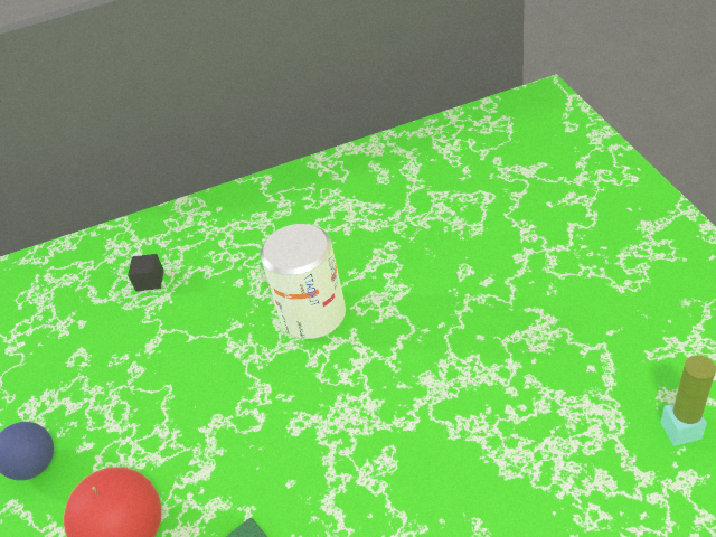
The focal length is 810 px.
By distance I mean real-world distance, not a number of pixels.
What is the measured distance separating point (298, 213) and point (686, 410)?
52.3 centimetres

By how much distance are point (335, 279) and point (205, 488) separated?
0.244 meters

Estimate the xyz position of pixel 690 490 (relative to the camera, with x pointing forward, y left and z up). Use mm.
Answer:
(706, -290, -194)

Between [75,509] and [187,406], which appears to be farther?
[187,406]

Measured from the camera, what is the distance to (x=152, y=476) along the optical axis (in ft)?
2.590

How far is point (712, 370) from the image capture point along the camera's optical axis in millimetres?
676

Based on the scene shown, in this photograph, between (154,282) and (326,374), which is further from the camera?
(154,282)

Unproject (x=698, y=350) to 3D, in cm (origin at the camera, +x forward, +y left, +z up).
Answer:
(80.5, -33.9, -8.2)

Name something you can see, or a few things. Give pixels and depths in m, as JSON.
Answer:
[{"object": "can", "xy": [303, 280], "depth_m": 0.812}, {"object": "ball", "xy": [25, 450], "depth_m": 0.771}, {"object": "block", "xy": [145, 272], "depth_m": 0.947}, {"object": "cube", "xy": [680, 429], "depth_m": 0.718}]

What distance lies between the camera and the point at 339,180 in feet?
3.491

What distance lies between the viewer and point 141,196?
1.209 metres

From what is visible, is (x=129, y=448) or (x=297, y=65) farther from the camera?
(x=297, y=65)

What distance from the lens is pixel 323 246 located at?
821mm

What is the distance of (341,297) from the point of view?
0.877 metres

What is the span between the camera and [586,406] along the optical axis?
77.8cm

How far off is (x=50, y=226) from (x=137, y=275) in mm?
315

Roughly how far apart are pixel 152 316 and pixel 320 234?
0.797 ft

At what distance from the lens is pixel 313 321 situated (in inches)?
33.76
